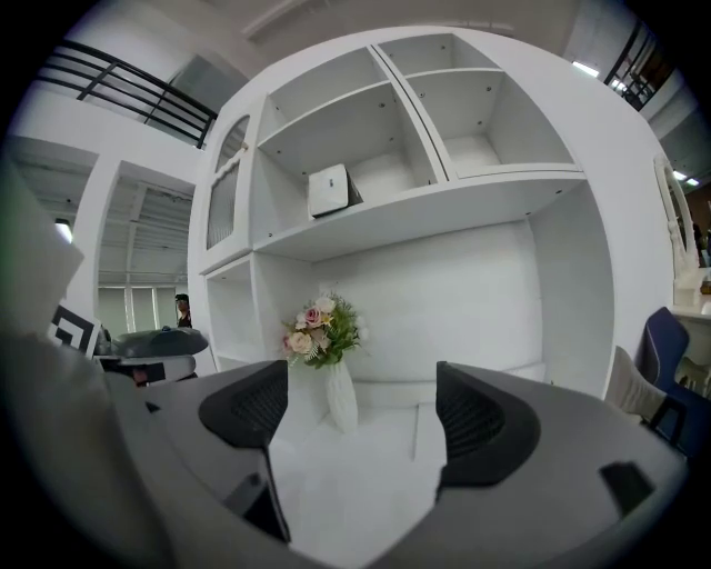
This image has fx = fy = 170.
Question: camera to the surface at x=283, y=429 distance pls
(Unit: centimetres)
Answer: 30.7 cm

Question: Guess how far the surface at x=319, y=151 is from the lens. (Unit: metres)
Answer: 0.437 m

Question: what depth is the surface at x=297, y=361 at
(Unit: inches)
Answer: 16.0 in

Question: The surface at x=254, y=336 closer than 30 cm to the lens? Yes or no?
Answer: No

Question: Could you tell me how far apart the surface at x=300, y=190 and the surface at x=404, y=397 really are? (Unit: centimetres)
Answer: 77.6 cm

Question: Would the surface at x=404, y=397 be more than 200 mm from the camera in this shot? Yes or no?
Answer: Yes

